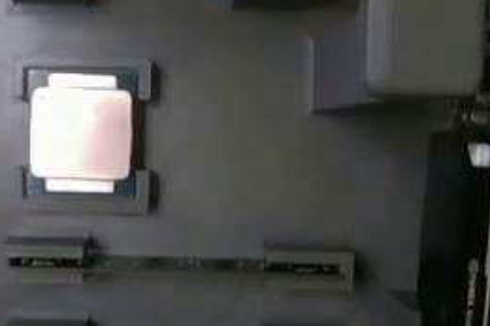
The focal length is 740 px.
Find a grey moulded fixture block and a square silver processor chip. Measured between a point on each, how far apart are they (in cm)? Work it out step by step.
Grey moulded fixture block: at (409, 46), depth: about 18.1 cm
Square silver processor chip: at (80, 125), depth: about 30.9 cm
Gap in the image plane: about 9.7 cm
Depth gap = 30.9 - 18.1 = 12.8 cm
Distance = sqrt(gap in the image plane^2 + depth gap^2) = sqrt(9.7^2 + 12.8^2) = 16.1 cm
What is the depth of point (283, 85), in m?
0.319
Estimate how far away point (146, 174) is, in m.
0.313
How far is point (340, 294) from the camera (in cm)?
32.3
